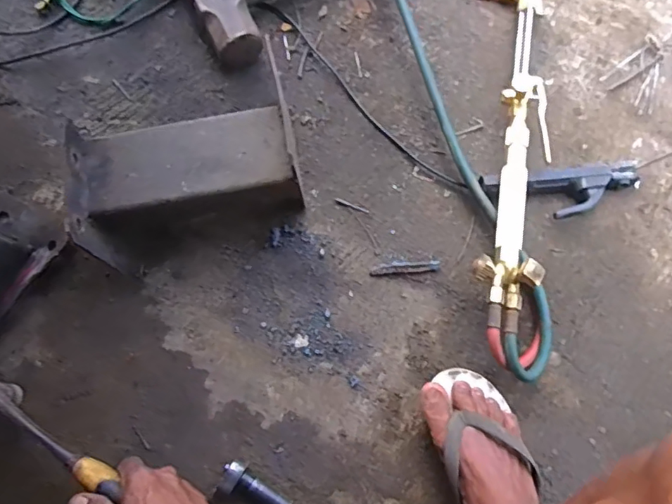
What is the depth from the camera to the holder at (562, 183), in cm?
65.0
